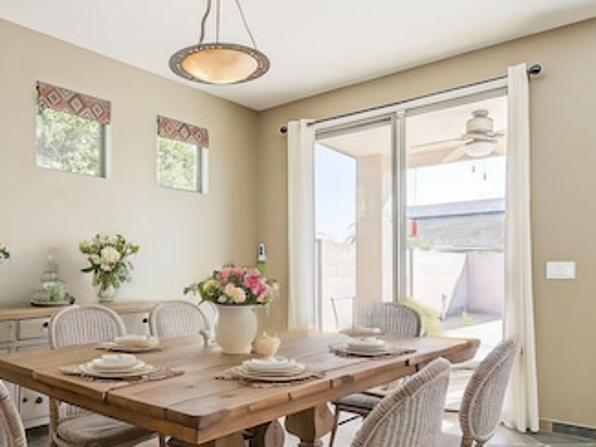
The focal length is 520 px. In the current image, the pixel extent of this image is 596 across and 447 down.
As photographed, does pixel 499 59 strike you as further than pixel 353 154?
No

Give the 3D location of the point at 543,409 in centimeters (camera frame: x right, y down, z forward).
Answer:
(173, 135, 386)

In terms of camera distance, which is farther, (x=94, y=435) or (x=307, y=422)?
(x=307, y=422)

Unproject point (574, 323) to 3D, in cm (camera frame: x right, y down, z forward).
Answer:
(189, 71, 383)

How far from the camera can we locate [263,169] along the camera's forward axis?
5.53 metres

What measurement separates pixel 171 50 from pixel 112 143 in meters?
0.85

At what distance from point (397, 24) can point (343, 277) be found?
7.39ft

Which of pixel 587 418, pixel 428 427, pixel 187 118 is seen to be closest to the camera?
pixel 428 427

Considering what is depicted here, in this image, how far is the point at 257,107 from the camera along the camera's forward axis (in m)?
5.50

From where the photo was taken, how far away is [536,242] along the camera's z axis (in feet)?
13.1

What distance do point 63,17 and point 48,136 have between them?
80 centimetres

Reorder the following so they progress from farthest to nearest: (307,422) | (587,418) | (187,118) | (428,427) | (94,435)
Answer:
(187,118) > (587,418) > (307,422) > (94,435) > (428,427)

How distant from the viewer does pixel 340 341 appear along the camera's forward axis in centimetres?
272

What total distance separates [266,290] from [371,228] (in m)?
2.84

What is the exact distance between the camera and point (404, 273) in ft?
15.1

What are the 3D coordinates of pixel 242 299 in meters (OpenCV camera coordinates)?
(-0.24, 0.32, 2.15)

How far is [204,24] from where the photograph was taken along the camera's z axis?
11.6 feet

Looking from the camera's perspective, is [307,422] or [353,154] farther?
[353,154]

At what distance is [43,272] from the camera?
3.48 meters

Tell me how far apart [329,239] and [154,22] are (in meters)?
2.55

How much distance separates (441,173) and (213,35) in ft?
7.05

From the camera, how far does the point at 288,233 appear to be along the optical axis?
515 centimetres

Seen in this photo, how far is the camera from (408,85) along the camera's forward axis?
4685 millimetres
